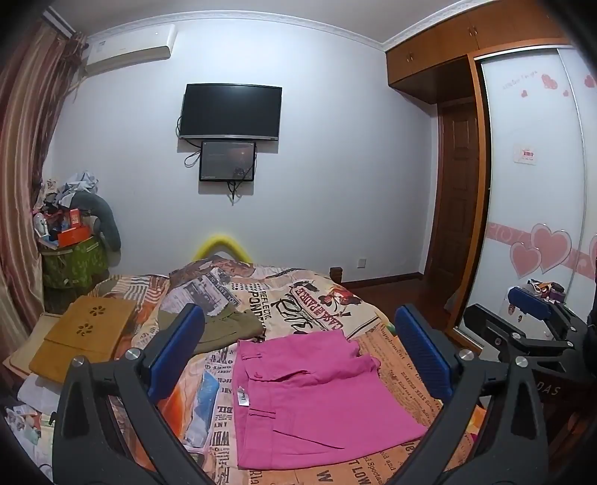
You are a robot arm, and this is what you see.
The camera depth at the point at (348, 168) is one hundred eighty-eight centimetres.
Taking the point at (277, 207) as the reference, the point at (327, 272) is farther away by twenty-nine centimetres.
The camera is separated from the point at (408, 86) by one hundred seventy centimetres.
The camera depth at the point at (365, 309) is seventy-four centimetres.
Of the point at (290, 163) and the point at (315, 255), the one nearer the lens is the point at (290, 163).
Going straight from the point at (365, 309) to the point at (348, 168) covers one hundred forty-four centimetres.
